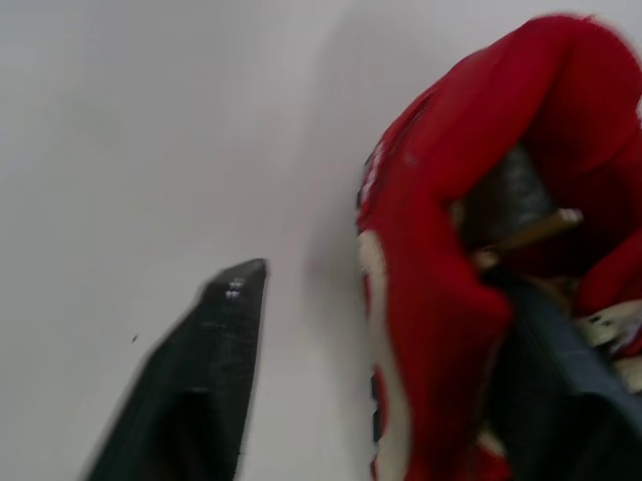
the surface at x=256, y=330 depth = 8.2 cm
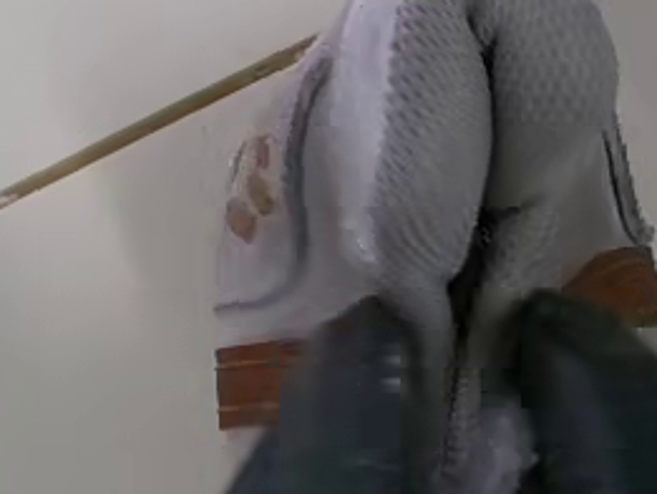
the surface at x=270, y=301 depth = 11.0 cm
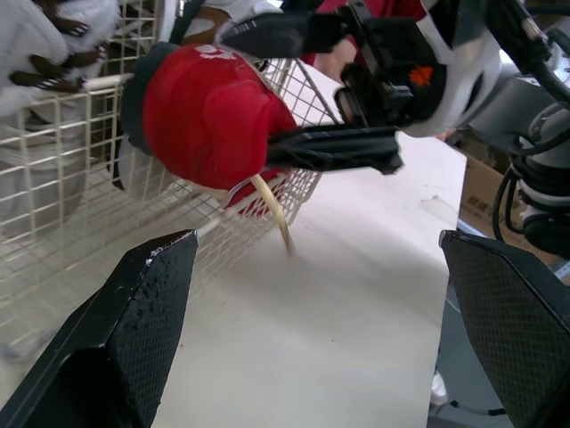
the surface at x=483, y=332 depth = 7.9 cm
